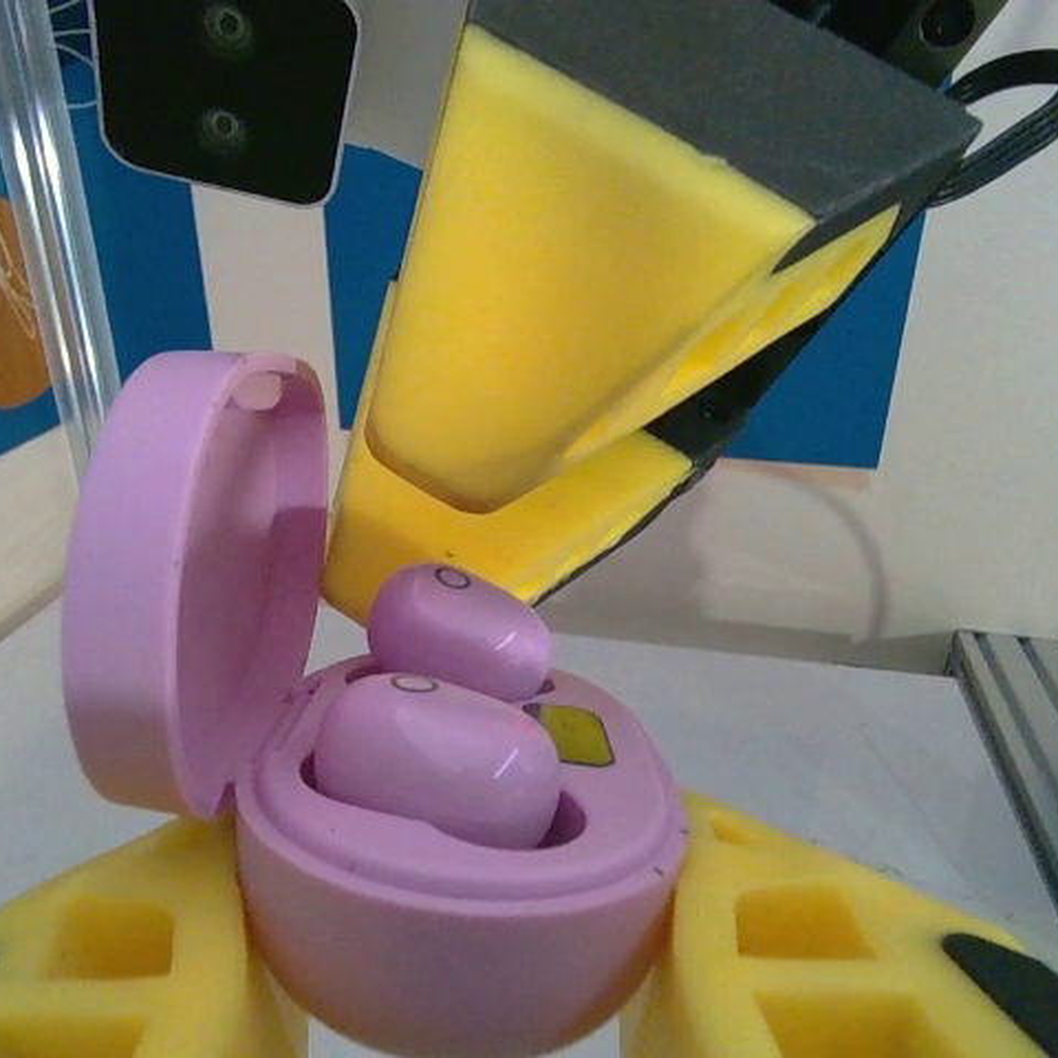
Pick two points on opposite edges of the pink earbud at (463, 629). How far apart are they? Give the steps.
Physical size ≈ 1.9 cm
Opposite edges: (374, 606), (549, 652)
Size in pixels = √((549 - 374)² + (652 - 606)²) = 181 px
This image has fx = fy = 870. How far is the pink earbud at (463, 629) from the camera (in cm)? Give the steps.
Distance from the camera = focal length × physical size / size in pixels = 870 × 1.9 / 181 = 9.1 cm
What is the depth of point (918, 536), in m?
0.634
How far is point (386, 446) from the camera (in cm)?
8.0
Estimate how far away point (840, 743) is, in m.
0.542
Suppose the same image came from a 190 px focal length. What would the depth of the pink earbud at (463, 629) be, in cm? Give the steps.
Distance from the camera = focal length × physical size / size in pixels = 190 × 1.9 / 181 = 2.0 cm
